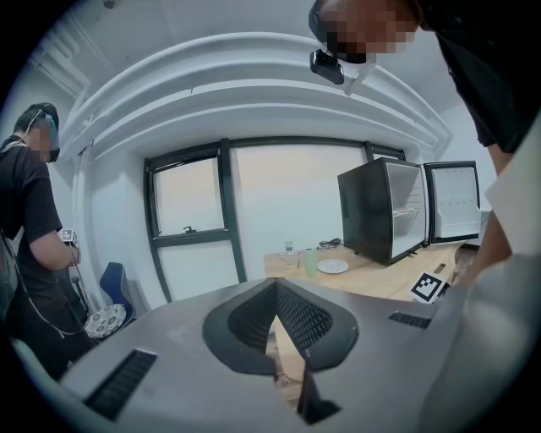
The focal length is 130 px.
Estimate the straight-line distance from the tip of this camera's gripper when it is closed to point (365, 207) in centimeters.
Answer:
64.1

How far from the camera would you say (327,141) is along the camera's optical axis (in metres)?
1.231

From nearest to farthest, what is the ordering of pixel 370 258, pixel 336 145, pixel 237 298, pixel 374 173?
1. pixel 237 298
2. pixel 374 173
3. pixel 370 258
4. pixel 336 145

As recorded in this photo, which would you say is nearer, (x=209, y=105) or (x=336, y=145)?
(x=209, y=105)

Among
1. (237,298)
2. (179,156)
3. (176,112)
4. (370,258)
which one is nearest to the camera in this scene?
(237,298)

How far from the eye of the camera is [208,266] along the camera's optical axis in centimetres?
111.4

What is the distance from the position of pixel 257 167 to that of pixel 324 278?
1078mm

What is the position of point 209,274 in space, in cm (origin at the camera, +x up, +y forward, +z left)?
(-57.3, 111.6, 62.4)

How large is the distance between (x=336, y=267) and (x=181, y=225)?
1.333 metres

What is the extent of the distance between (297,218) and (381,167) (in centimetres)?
86.4

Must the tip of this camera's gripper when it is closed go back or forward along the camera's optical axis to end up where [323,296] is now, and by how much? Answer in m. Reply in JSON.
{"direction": "back", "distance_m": 0.036}

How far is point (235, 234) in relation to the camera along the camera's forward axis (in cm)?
109.9

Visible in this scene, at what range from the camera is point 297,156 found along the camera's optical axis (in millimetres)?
1224

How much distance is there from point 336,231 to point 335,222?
0.091 meters

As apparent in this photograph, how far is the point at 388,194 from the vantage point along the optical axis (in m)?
0.417

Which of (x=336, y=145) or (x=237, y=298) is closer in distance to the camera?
(x=237, y=298)

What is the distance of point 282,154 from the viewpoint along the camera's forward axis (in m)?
1.207

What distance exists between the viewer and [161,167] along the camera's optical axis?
1019 mm

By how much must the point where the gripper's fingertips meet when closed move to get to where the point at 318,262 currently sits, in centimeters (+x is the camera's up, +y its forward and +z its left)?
(-20.0, 54.2, -23.8)

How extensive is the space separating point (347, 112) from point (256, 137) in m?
0.963

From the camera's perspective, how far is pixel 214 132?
93.4cm

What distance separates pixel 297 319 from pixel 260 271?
1.229 metres

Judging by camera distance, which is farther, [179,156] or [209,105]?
[179,156]

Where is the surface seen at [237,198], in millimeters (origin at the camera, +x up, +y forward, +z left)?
(167, 1172, 329)

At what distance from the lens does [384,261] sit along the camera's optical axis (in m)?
0.456

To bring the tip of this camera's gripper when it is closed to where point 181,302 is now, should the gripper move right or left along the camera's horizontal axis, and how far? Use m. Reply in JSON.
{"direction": "left", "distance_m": 0.066}

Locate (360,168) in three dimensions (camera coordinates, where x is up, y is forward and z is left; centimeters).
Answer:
(23.5, 54.0, -43.3)
